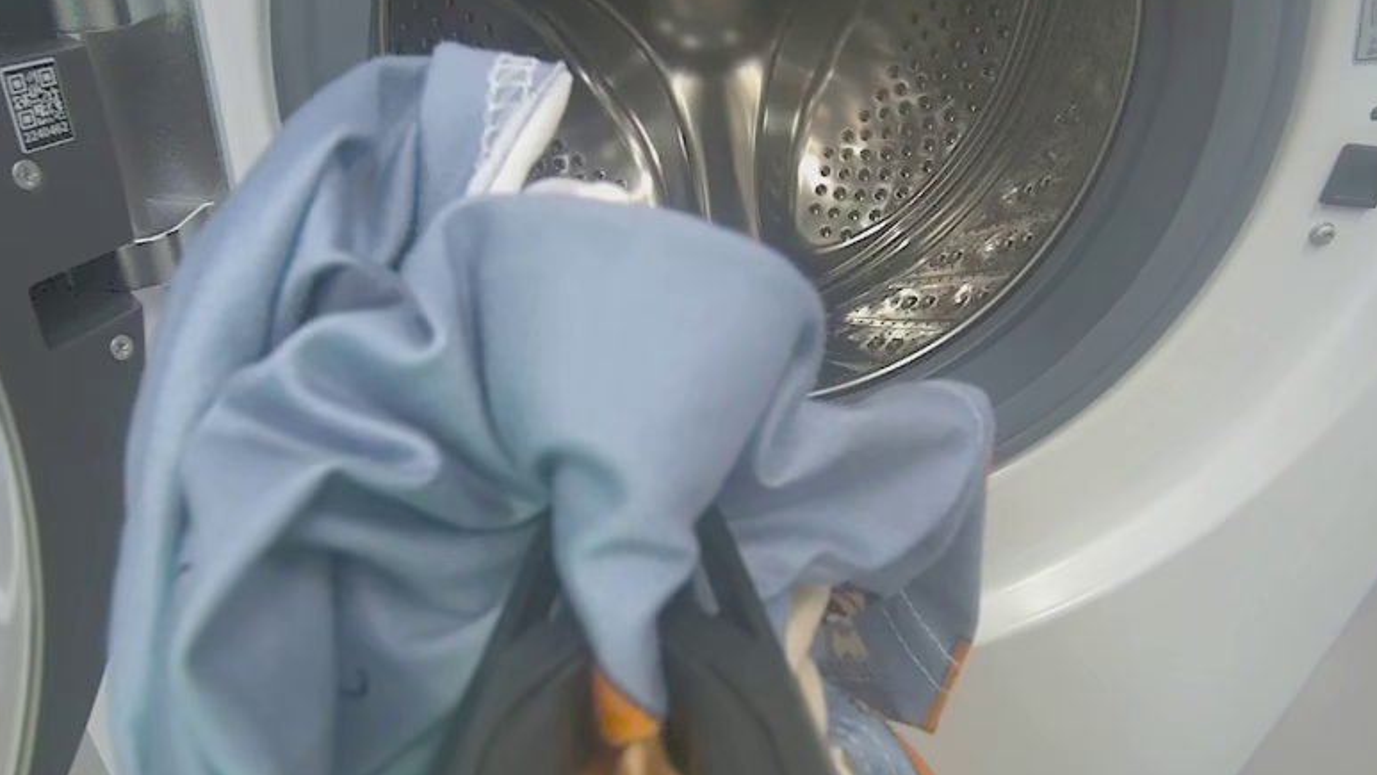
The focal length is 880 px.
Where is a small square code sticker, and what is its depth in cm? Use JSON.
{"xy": [34, 102], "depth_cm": 21.3}
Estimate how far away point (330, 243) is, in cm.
9.9
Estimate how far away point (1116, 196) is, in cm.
34.0
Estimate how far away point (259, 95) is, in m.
0.272
